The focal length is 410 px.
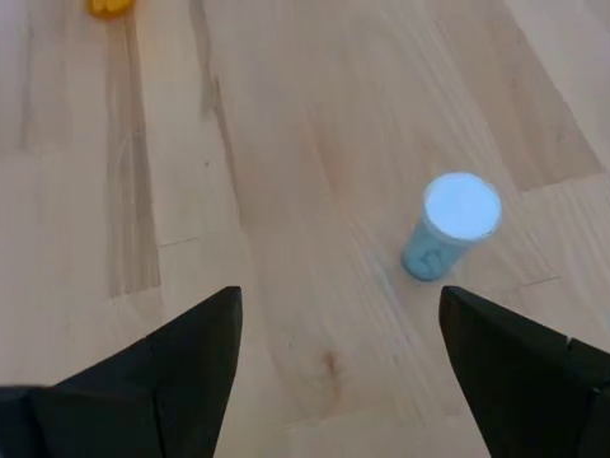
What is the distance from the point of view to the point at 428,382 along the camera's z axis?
179mm

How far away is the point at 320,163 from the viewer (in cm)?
22.4

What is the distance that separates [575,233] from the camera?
0.201 m

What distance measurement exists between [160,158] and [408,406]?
0.180 m

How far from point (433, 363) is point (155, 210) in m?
0.158

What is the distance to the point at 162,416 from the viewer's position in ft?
0.196

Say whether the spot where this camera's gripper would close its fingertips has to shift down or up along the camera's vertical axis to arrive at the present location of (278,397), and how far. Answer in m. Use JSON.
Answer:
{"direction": "down", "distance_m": 0.055}

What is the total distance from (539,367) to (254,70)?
0.755ft

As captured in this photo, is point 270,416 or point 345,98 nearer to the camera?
point 270,416

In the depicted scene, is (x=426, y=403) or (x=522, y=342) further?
(x=426, y=403)

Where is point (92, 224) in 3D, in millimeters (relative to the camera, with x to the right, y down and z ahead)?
(-114, -2, 219)

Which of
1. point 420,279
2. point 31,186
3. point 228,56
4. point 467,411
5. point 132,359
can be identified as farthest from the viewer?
point 228,56

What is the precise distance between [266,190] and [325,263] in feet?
0.170

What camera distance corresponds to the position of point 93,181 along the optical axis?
9.00 inches

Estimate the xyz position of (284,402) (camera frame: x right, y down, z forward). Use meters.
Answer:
(-0.009, 0.076, 0.180)

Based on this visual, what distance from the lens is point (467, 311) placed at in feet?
0.299

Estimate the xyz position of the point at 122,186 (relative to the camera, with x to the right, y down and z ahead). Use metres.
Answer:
(-0.101, -0.024, 0.226)

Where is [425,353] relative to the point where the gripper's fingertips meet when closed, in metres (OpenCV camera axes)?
(0.044, 0.036, 0.075)

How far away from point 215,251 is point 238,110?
0.088 metres

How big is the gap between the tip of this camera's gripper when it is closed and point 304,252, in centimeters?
9.7

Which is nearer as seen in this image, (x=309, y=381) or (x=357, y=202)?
(x=309, y=381)

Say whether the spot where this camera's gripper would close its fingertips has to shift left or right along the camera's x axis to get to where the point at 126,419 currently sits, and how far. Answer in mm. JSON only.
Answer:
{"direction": "left", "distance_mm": 32}

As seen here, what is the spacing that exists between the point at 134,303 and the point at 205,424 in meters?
0.139

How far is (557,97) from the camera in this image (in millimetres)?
231

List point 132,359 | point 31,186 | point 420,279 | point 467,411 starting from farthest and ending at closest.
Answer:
point 31,186 → point 420,279 → point 467,411 → point 132,359

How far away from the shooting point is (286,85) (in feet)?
0.806

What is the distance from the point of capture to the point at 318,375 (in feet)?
0.600
